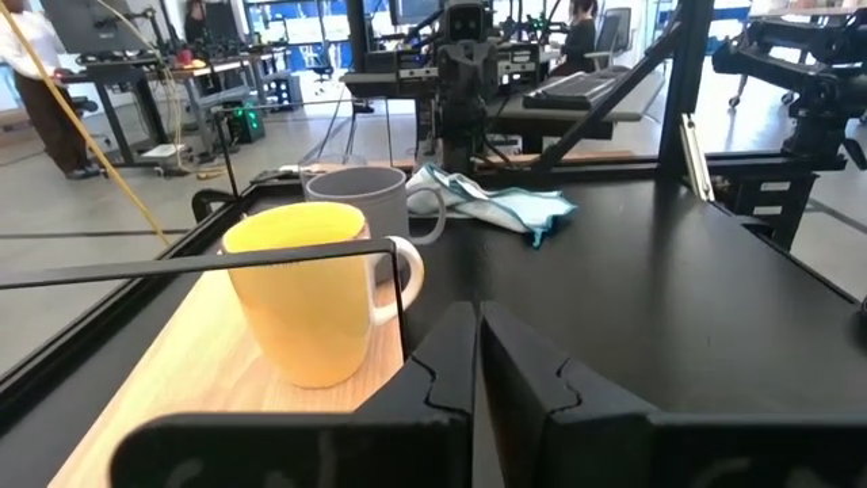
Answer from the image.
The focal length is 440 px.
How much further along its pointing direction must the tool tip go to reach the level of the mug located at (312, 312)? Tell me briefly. Close to 12.6cm.
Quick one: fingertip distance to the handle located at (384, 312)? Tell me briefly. I estimate 20.2cm.
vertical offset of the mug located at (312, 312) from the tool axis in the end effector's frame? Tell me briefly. Move 6.4cm down.
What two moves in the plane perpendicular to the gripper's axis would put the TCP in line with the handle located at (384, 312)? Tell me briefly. It's 4.7cm left and 9.0cm down in the gripper's frame.
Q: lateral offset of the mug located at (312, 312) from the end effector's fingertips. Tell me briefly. Looks like 8.2cm left.
